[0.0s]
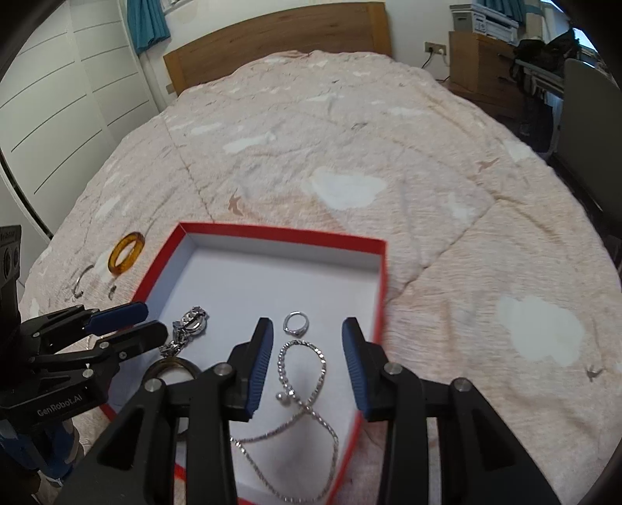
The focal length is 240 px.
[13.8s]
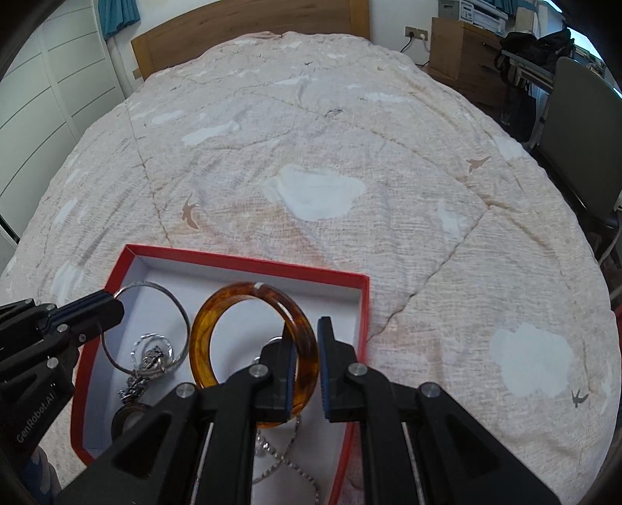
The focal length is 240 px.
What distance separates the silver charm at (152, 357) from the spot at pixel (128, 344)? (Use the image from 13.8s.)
Roughly 1.4 inches
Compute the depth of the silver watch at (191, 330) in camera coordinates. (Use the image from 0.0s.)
Roughly 7.4 inches
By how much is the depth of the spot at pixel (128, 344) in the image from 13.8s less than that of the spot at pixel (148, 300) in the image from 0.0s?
1.4 inches
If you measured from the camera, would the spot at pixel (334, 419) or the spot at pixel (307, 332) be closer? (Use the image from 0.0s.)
The spot at pixel (334, 419)
